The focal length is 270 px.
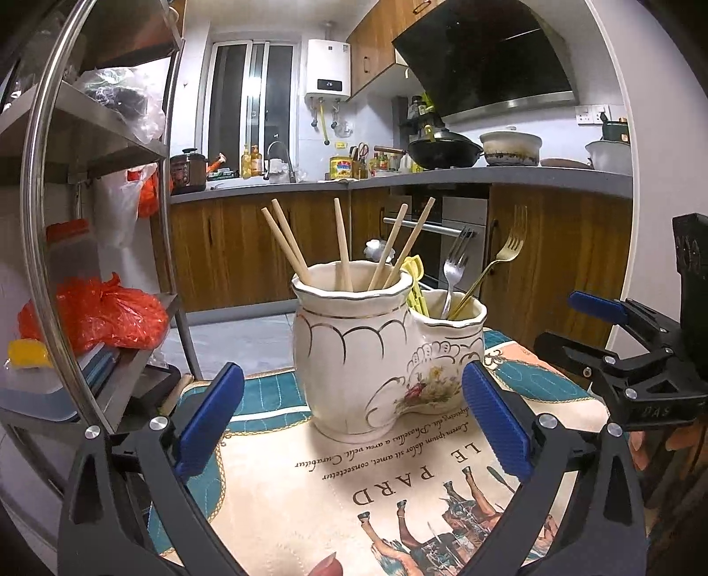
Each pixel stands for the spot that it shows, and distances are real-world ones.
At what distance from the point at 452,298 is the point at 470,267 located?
0.561 m

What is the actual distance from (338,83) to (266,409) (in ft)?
7.202

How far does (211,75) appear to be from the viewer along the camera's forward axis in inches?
58.83

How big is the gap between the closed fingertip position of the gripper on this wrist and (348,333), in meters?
0.033

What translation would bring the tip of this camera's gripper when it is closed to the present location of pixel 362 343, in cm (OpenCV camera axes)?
(0.7, -0.3, 3.2)

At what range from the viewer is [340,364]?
0.164 m

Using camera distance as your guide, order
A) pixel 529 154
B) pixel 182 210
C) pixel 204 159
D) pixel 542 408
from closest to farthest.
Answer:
pixel 542 408, pixel 529 154, pixel 182 210, pixel 204 159

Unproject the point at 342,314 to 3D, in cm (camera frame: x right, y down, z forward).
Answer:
(-0.5, 1.4, 16.0)

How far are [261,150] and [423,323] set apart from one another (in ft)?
7.137

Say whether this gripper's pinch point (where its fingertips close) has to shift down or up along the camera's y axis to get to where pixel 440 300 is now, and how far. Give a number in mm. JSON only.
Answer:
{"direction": "up", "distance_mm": 25}

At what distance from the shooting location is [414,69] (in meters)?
1.134

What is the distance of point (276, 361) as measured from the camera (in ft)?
3.889

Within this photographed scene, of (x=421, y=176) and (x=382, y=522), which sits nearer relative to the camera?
(x=382, y=522)

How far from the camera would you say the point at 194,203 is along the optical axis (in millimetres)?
1266

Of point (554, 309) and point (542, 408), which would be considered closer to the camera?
point (542, 408)

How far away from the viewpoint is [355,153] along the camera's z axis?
72.52 inches

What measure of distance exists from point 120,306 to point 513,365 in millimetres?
657

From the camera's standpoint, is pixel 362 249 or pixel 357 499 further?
pixel 362 249

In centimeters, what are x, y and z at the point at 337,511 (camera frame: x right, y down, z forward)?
(-0.8, 14.6, 13.6)

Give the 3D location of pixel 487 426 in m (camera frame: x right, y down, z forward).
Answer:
(0.051, 0.050, 0.083)

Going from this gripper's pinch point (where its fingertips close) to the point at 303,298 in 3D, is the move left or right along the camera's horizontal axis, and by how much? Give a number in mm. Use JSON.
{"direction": "left", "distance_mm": 29}

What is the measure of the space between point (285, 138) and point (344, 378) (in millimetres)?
2247

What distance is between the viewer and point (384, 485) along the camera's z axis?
0.515 feet

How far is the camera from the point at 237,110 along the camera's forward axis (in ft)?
5.610

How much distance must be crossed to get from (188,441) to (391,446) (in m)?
0.177

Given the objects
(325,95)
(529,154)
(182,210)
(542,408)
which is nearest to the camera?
(542,408)

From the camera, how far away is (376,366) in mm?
166
